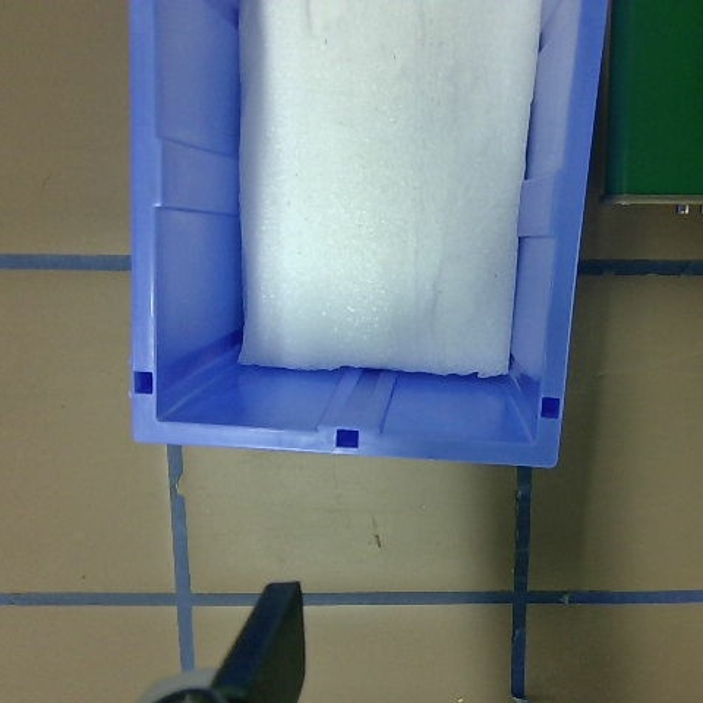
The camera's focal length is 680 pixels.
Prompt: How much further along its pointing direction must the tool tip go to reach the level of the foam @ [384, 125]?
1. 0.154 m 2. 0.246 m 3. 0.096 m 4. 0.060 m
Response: 2. 0.246 m

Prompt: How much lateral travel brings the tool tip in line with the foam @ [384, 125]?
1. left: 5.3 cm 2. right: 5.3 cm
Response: 1. left: 5.3 cm

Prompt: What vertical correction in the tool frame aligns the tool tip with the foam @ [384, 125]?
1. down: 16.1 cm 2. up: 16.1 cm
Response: 2. up: 16.1 cm

